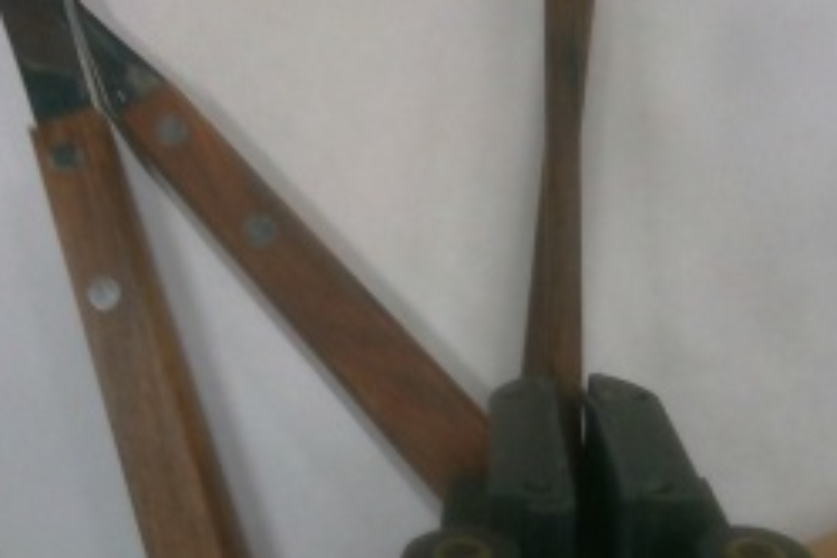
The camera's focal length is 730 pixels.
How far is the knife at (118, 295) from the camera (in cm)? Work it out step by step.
Physical size ~ 1.4 cm
Endpoints: (77, 307), (158, 285)
Apparent size = sqrt((158 - 77)**2 + (307 - 285)**2) = 84 px
Distance = focal length * physical size / apparent size = 730 * 1.4 / 84 = 12.2 cm
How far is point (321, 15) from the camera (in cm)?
15.1
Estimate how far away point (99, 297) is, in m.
0.132
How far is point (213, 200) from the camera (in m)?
0.135
